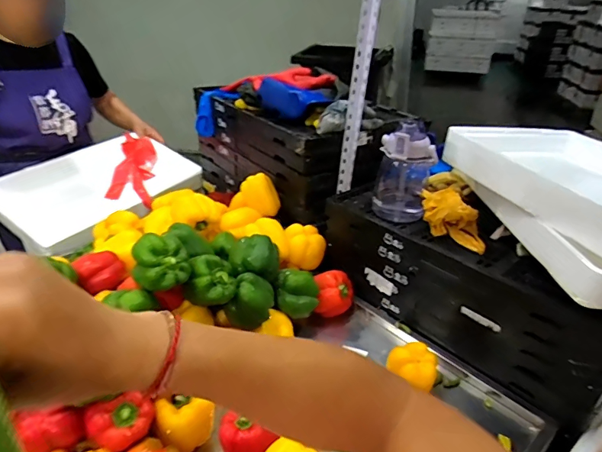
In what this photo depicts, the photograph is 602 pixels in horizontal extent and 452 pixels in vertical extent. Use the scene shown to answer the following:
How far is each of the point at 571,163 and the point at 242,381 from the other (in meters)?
0.996

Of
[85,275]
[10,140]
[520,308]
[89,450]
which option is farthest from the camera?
[10,140]

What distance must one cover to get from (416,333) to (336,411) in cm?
64.3

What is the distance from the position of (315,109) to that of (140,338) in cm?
92.4

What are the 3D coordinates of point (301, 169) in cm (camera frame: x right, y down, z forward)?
(0.3, -12.5, 97.9)

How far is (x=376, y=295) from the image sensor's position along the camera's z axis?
36.85 inches

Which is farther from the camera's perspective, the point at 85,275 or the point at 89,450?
the point at 85,275

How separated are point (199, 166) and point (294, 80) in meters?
0.486

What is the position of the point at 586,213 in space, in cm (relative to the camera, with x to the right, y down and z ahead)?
(40.7, -1.8, 59.0)

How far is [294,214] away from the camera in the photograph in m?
1.076

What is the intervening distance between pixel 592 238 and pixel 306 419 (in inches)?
20.58

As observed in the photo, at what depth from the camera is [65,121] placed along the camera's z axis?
1529mm

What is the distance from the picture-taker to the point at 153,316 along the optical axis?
26.1 centimetres

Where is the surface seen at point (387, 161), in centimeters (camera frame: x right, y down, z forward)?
(17.6, -12.9, 87.6)

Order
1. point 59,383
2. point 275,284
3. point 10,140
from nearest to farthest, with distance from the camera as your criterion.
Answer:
point 59,383 → point 275,284 → point 10,140

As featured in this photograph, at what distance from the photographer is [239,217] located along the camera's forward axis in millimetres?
1046

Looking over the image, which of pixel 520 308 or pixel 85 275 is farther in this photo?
pixel 85 275

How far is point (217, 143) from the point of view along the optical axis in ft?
4.407

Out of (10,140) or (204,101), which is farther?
(10,140)

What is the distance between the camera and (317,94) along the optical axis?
1073 mm

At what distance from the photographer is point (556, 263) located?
2.067 ft

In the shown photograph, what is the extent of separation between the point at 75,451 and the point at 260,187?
0.628 meters

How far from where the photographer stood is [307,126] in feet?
3.569
